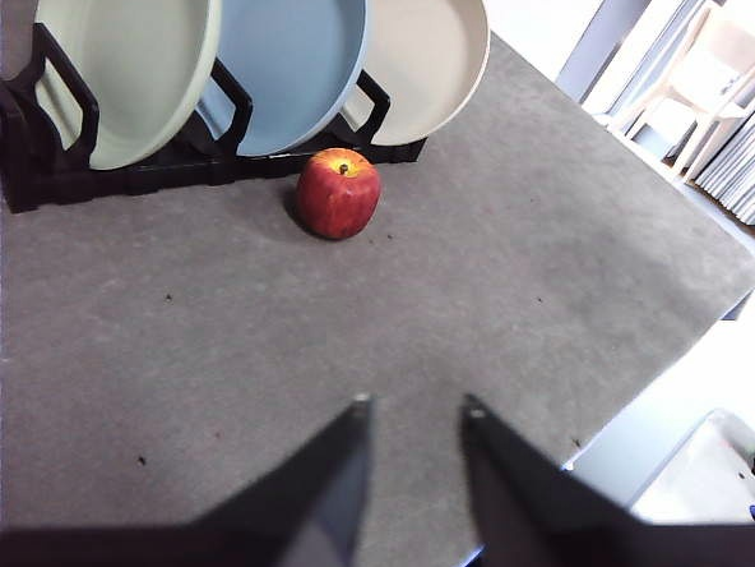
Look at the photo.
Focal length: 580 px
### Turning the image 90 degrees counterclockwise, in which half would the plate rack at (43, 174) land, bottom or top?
Bottom

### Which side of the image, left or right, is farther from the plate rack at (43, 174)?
Right

